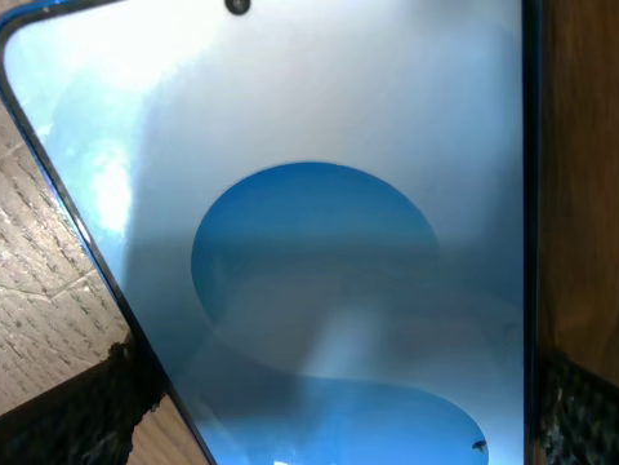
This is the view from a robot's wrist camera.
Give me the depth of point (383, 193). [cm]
6.8
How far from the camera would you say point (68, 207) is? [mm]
77
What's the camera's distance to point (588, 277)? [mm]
79
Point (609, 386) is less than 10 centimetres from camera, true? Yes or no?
Yes.
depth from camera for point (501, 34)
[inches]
2.2
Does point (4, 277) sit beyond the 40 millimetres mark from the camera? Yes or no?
Yes.
